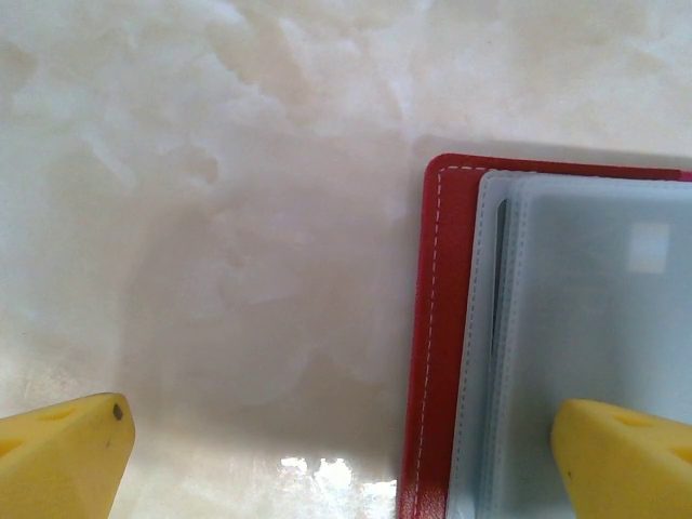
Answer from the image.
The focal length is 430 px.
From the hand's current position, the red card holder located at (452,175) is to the right.
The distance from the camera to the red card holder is 9.6 cm.
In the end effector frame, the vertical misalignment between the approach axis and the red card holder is 4.7 cm up.
